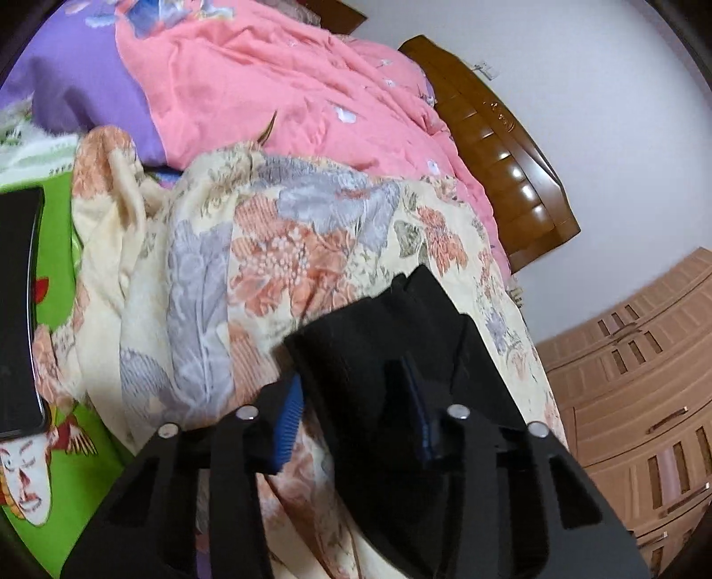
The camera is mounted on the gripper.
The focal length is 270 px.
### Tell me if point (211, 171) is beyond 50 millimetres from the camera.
yes

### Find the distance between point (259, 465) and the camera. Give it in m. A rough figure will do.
0.06 metres

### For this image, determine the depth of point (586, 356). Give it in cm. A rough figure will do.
117 centimetres

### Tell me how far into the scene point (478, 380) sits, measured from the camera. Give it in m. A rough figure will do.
0.18 metres

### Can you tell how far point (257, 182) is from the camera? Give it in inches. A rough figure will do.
5 inches

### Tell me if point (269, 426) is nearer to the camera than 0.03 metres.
no

